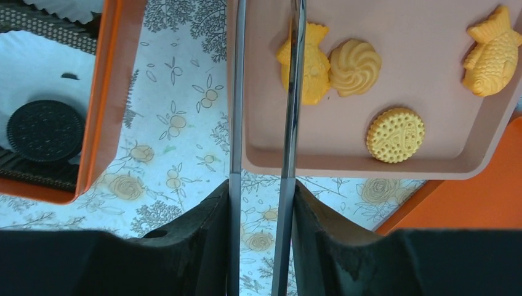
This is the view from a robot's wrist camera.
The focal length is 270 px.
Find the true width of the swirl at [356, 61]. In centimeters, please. 3.6 centimeters
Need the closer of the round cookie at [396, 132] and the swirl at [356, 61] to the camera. the swirl
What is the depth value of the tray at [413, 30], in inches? 7.8 inches
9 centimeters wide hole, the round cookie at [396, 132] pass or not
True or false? true
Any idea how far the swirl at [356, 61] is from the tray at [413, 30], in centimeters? 5.4 centimeters
